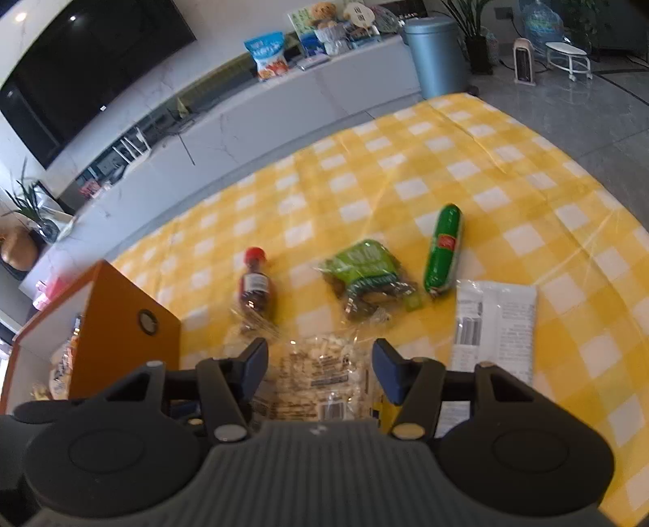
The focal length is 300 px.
Question: Estimate depth: the spot at column 406, row 208. (in millimeters) Leave out the unit.
Answer: 287

Question: Ranking the spot at column 521, row 106 and the spot at column 114, row 350 by distance from the camera, which comes out farther?
Answer: spot at column 521, row 106

Question: Estimate the distance between the camera and the spot at column 411, row 61. (in millimeters) Leave out the unit.
Answer: 1169

Question: Checking: how far is the spot at column 531, row 203 from my camera right now (millimeters)? Leave out the unit.
Answer: 230

